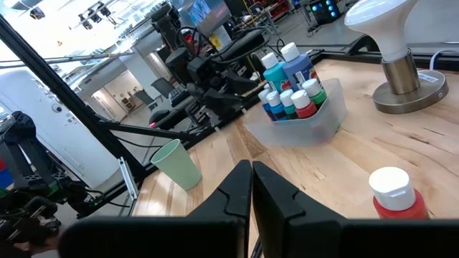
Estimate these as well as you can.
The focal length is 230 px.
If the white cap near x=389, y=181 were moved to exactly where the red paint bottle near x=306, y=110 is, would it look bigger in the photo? no
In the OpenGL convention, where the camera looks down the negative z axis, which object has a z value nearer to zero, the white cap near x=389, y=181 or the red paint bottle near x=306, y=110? the white cap
